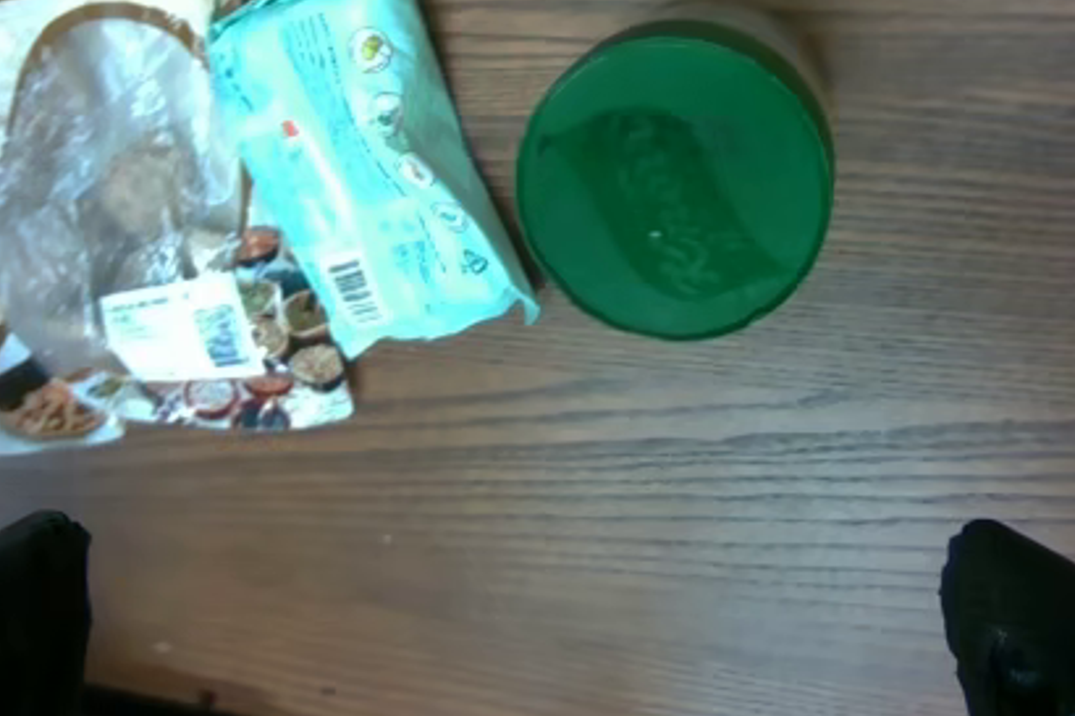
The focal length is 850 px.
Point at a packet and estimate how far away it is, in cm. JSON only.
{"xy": [326, 72], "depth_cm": 24.3}
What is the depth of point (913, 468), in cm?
26.7
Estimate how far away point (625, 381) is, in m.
0.287
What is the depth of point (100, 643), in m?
0.423
